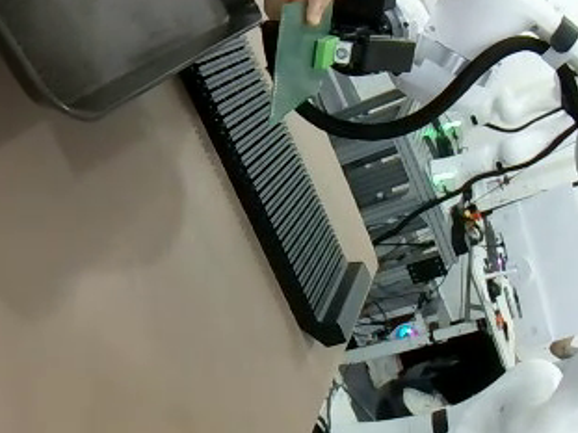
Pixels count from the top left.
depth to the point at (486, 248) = 113.2 inches
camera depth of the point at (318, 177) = 39.4 inches
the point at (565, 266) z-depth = 106.2 inches
